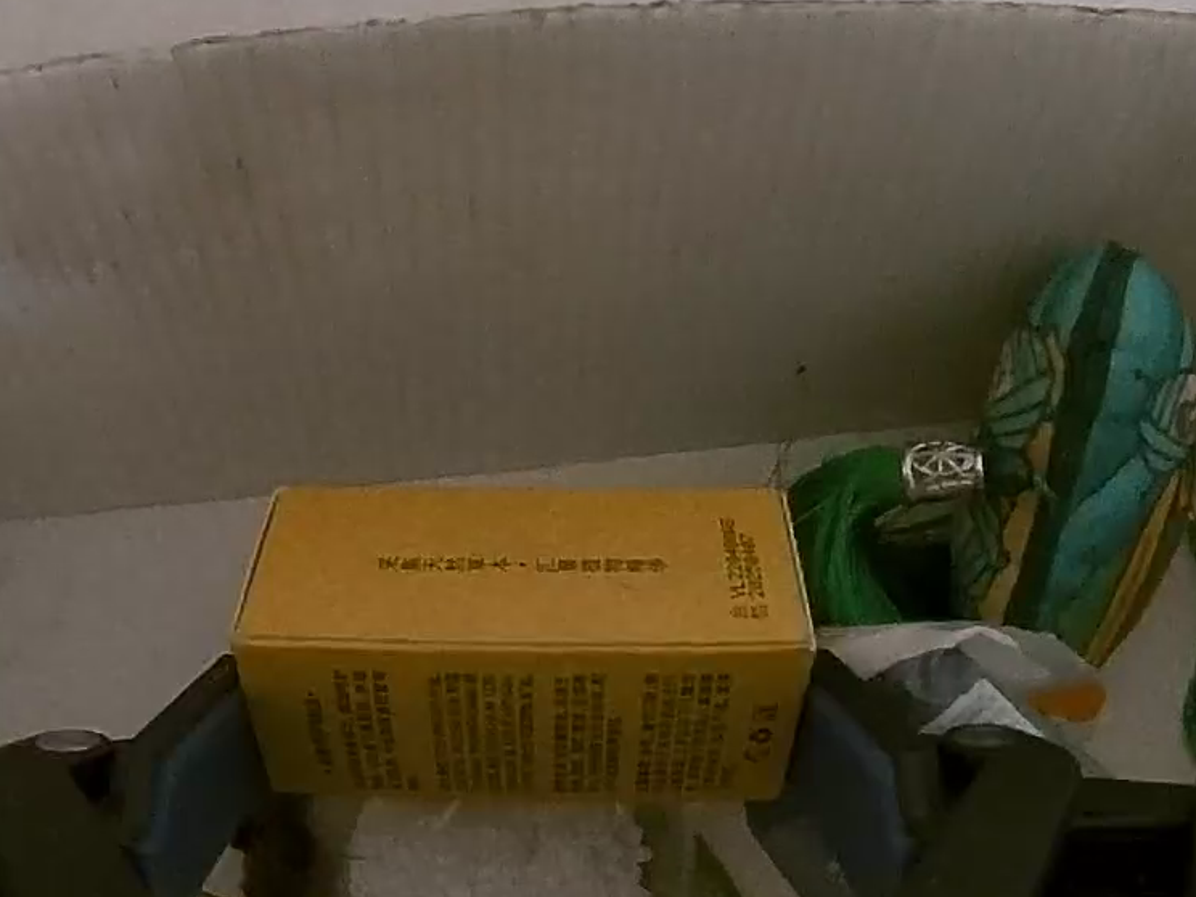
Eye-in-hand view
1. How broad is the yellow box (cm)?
3.8 cm
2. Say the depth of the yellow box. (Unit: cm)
13.0 cm
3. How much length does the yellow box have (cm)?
6.4 cm
